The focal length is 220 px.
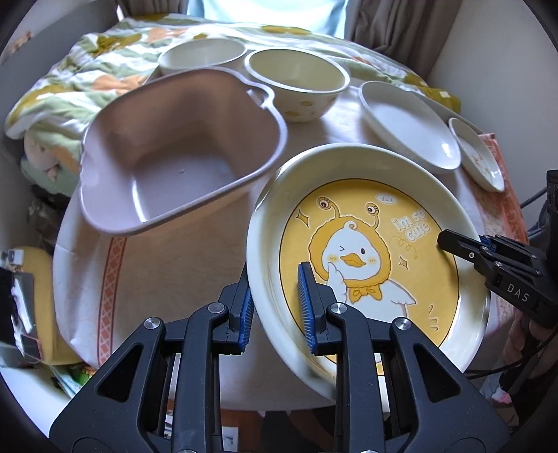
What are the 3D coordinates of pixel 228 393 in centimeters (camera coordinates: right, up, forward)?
(-3.6, -12.8, 10.9)

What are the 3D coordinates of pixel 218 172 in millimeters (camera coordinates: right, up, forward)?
(-55, 37, 187)

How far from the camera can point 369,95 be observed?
0.884 ft

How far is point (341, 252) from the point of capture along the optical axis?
0.14 metres

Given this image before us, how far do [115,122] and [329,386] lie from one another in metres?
0.24

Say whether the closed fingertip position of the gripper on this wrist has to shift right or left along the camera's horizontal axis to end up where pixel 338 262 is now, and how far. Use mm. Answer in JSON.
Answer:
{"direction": "right", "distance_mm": 40}

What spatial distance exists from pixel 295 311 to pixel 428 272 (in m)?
0.12

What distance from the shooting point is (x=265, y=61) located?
8.28 inches

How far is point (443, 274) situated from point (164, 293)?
22.9 centimetres

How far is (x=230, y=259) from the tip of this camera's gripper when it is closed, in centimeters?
4.5

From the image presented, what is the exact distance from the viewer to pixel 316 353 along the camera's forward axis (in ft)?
0.22

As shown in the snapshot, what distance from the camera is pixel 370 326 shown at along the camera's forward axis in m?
0.07

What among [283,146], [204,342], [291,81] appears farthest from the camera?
[291,81]

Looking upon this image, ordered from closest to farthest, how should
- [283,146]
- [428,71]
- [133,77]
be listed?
[283,146], [133,77], [428,71]

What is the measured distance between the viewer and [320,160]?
156mm

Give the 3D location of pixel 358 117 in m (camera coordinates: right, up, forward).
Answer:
(0.109, 0.133, 0.263)

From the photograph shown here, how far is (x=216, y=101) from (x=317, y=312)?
0.656 feet

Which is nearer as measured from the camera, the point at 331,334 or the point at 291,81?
the point at 331,334

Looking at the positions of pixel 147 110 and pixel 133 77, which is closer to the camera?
pixel 147 110

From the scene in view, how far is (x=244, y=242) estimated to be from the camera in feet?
0.54

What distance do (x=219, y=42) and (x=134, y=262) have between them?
0.969 feet

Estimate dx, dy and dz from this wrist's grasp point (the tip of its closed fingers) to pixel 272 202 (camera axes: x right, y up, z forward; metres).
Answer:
(-0.004, 0.041, 0.000)

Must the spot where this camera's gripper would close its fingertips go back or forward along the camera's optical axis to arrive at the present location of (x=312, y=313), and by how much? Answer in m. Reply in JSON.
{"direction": "back", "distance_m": 0.051}

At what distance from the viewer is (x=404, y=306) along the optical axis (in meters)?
0.13

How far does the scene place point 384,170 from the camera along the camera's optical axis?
6.87 inches

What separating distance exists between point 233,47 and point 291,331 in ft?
1.06

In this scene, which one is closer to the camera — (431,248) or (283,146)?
(283,146)
